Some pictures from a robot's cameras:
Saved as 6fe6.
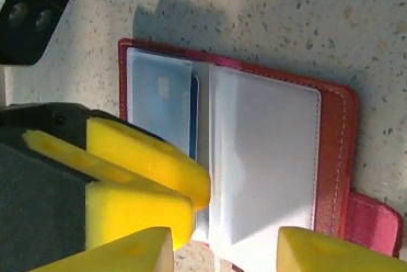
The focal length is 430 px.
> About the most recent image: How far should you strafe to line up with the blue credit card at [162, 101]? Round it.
For the blue credit card at [162, 101]: 0.03 meters left.
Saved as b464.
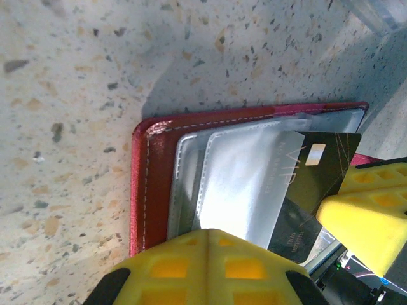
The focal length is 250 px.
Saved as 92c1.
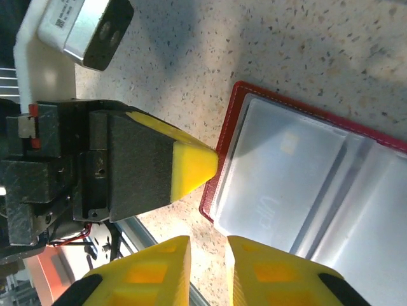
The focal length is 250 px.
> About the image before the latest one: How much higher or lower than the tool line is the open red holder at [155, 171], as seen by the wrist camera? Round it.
Nudge it 0.04 meters up.
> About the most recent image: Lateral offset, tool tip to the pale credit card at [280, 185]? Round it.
0.04 meters right, more or less.
